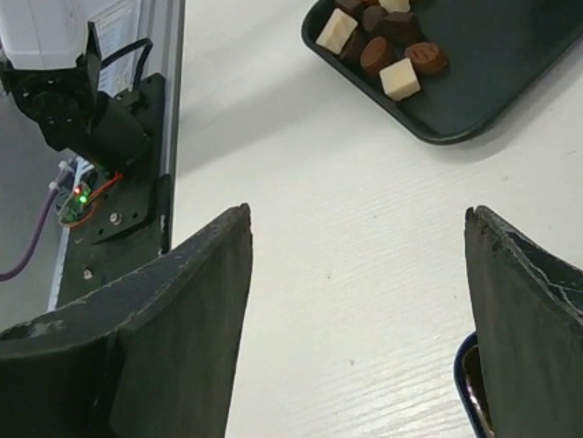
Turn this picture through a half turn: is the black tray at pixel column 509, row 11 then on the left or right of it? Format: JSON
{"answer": "left"}
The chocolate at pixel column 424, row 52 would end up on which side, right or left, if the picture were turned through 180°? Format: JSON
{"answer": "left"}
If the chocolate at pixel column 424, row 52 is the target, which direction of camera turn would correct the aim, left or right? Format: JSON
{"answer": "right"}
